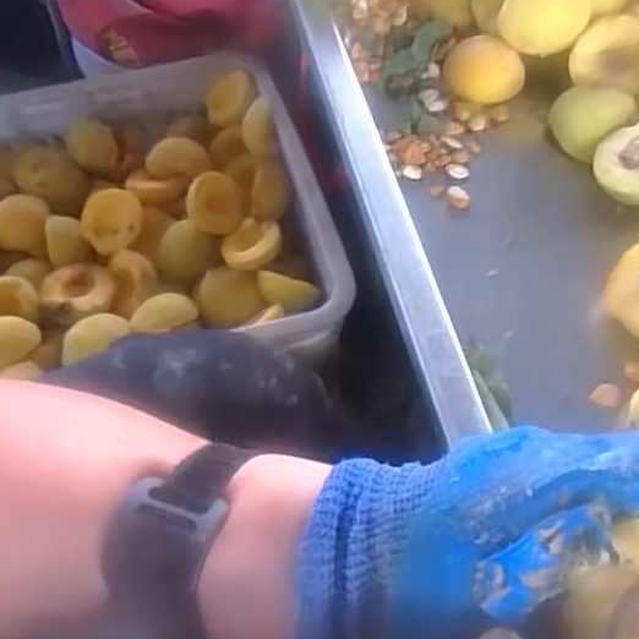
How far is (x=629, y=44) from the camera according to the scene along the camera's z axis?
0.495m

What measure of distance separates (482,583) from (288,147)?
54.3 cm

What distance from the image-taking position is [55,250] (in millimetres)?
688

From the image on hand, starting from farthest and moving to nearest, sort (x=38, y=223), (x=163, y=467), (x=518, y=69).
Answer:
(x=38, y=223), (x=518, y=69), (x=163, y=467)

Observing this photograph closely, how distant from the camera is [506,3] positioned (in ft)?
1.649

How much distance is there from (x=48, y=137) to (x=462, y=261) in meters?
0.513

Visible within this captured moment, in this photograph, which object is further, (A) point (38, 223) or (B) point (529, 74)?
(A) point (38, 223)

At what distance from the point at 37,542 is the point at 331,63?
1.127ft

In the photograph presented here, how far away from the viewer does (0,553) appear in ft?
0.837

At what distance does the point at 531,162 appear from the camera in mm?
502

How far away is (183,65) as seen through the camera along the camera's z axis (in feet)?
2.462

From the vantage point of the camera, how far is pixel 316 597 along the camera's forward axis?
23.0 cm

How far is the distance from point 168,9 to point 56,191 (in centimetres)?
24.0

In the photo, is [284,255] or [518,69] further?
[284,255]

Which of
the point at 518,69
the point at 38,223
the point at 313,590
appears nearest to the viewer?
the point at 313,590

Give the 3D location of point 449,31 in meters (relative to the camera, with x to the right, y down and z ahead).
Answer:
(0.099, -0.221, 0.542)

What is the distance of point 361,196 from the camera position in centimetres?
42.0

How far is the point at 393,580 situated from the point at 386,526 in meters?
0.015

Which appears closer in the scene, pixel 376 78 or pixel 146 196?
pixel 376 78

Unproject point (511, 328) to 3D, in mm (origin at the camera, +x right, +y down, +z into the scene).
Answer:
(109, 4, 416)

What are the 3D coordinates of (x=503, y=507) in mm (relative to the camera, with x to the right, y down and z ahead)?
(52, 52, 210)

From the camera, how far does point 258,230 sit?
0.668 m

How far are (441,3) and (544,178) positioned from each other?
18.9cm
